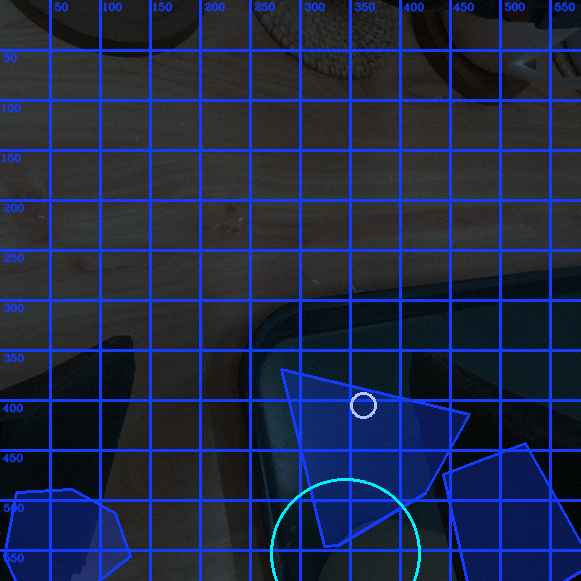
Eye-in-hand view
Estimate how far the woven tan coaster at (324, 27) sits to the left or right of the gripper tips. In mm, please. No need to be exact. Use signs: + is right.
27
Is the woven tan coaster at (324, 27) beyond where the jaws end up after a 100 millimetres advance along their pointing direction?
yes
